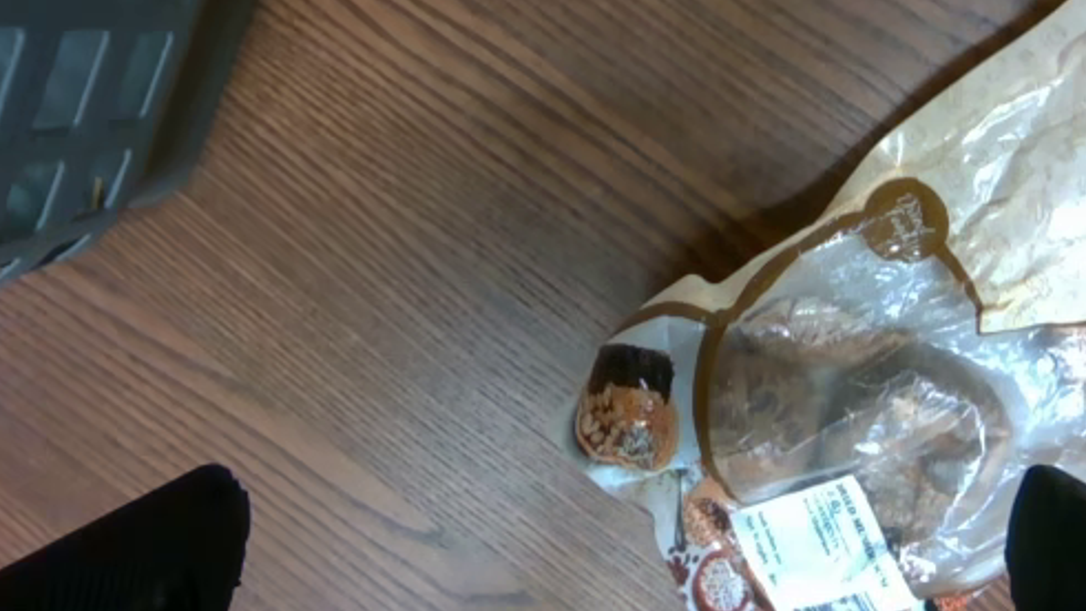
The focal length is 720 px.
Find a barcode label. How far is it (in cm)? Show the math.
Pixel: (812, 536)
Endpoints: (765, 592), (880, 535)
Apparent span = sqrt((880 - 765)^2 + (592 - 535)^2) = 128 px
True span ≈ 3.9 cm
Depth = focal length * true span / apparent span = 720 * 3.9 / 128 = 21.9 cm
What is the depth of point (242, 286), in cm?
26.4
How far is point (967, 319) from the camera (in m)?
0.197
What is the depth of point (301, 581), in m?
0.286
